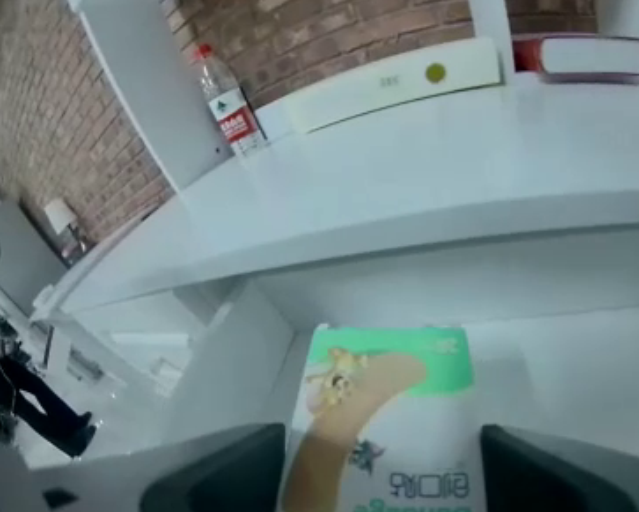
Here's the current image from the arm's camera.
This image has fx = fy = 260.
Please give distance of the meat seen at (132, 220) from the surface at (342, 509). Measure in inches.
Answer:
I don't see the meat anywhere in the frame.
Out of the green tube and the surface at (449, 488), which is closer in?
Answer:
I can't answer that: there isn't a green tube in the photo.
Is the surface at (444, 95) set back farther from the camera than the small white-and-green bandage box?
Answer:
yes
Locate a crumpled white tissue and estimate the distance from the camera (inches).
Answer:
I don't see a crumpled white tissue.
